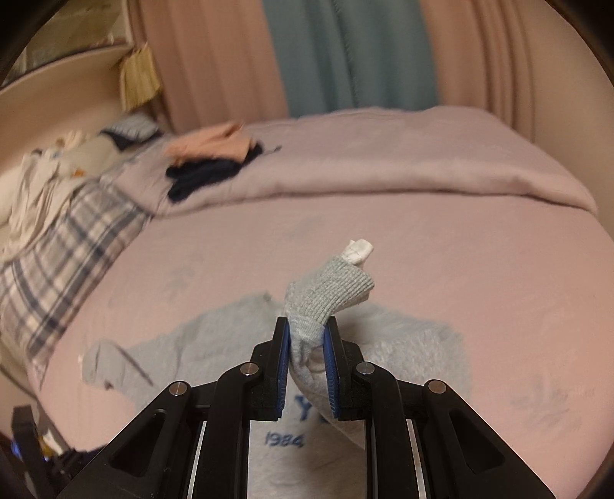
Query: If I'm looking through this camera, how far away is pixel (314,344) in inches?
Result: 4.4 inches
Query: hey which is further back, pixel (325,129) or pixel (349,279)
Result: pixel (325,129)
Query: Depth estimate for pixel (467,250), please. [inches]
Result: 13.8 inches
Query: Roughly how far is pixel (273,74) from pixel (459,269) in the actual scene in inches?
Result: 51.3 inches
